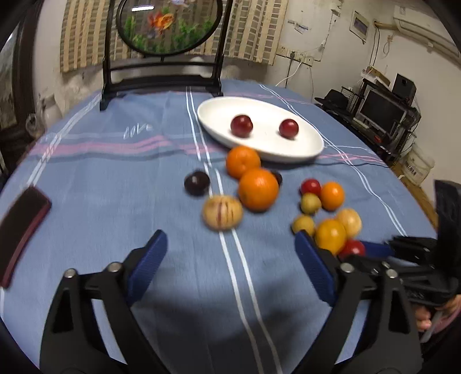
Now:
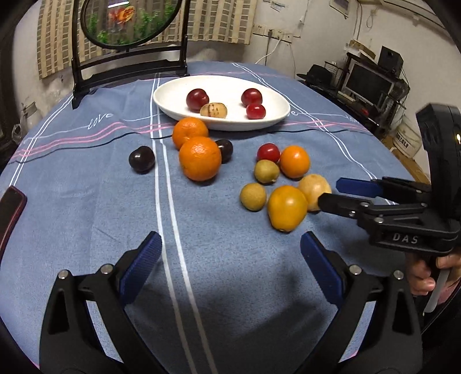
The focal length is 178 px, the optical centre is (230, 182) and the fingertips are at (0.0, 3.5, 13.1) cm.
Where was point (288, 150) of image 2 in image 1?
[329, 186]
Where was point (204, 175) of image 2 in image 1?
[263, 205]
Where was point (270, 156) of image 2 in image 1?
[313, 190]
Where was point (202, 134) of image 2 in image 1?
[257, 165]
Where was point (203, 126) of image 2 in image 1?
[257, 157]
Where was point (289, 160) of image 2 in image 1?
[328, 195]
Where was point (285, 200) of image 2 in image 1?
[331, 231]
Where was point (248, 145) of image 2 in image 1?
[291, 176]
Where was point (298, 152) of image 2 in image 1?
[336, 188]
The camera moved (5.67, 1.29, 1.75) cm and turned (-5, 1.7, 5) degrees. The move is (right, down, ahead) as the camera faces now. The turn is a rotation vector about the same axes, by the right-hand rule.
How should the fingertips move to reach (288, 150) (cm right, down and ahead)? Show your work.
Match in image 1: (329, 186)
Lens distortion: too large to triangulate
Depth by eye: about 19.6 cm
Right of the camera: about 6.7 cm
Down from the camera: about -3.7 cm
Offset = (right, down, depth) - fingertips = (6.7, -3.7, 19.6) - (0.0, 3.5, 13.1) = (6.7, -7.2, 6.5) cm
Would the fingertips close on that exact spot? no
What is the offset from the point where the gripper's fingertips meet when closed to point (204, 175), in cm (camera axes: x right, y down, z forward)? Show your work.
Match in image 1: (263, 205)
Lens distortion: small
Corrected for the turn = (263, 205) rotated by (5, -1.7, -5) degrees = (259, 187)
Shift in x = 259 - 204 = 55 px
Pixels from centre = 259 - 230 = 29 px
Depth = (focal length * move right - pixels from centre * move ahead) / shift = (178 * 5.67 - 29 * 1.75) / 55 = (1009.26 - 50.75) / 55 = 958.51 / 55 = 17.4 cm
Right of the camera = (x - centre x) * depth / focal length = (204 - 230) * 17.4 / 178 = -2.5 cm
Down from the camera = (y - centre y) * depth / focal length = (175 - 182) * 17.4 / 178 = -0.7 cm
Offset = (right, down, depth) - fingertips = (-2.5, -0.7, 17.4) - (0.0, 3.5, 13.1) = (-2.5, -4.2, 4.3) cm
Would the fingertips close on that exact spot? no
